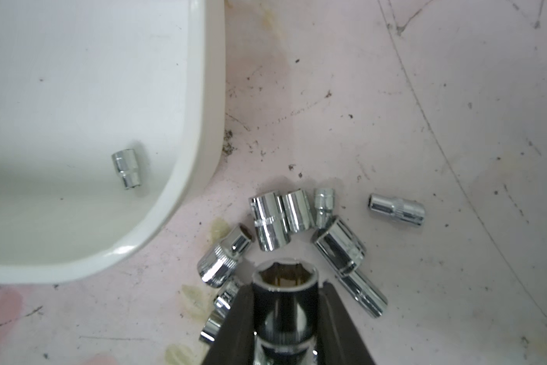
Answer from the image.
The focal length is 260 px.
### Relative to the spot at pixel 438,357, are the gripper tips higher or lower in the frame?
Higher

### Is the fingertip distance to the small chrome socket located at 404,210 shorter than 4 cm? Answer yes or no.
No

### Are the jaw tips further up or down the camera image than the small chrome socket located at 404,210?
Down

